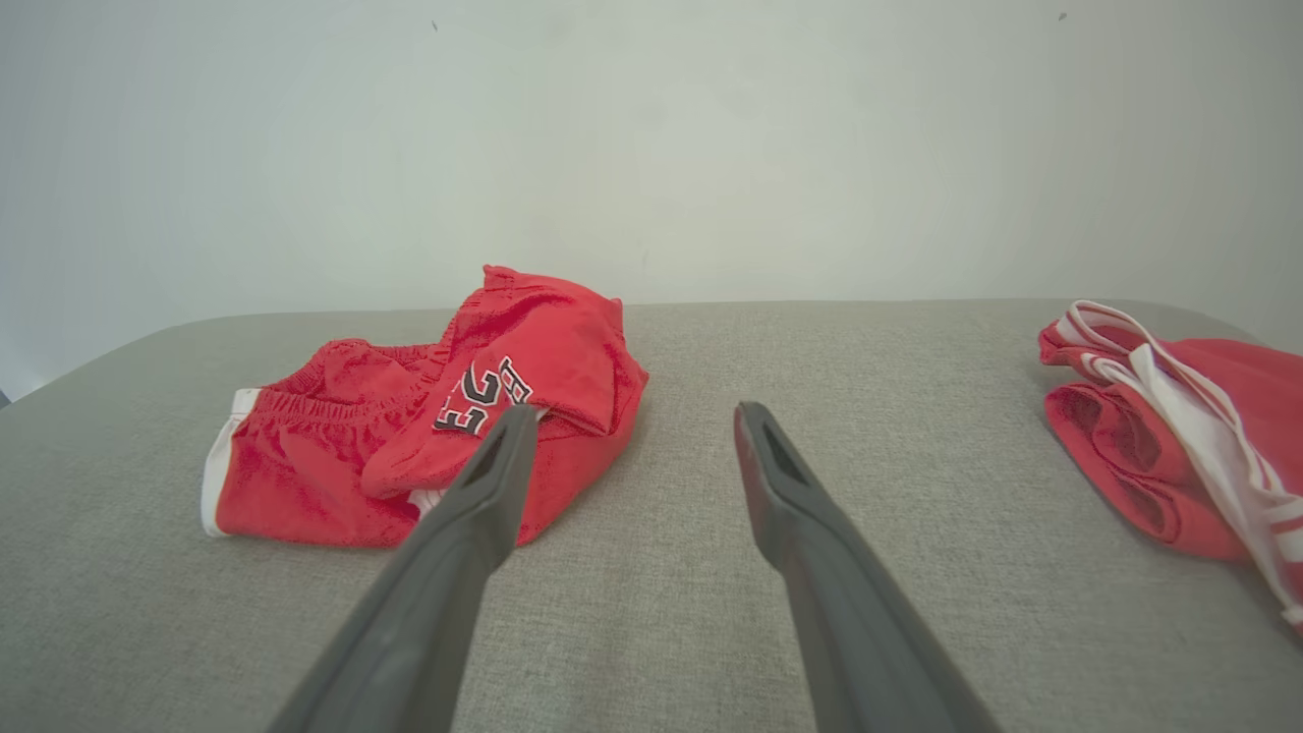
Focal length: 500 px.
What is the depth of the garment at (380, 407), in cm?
26.1
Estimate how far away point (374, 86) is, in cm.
51.7
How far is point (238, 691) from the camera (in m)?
0.174
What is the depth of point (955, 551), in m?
0.194
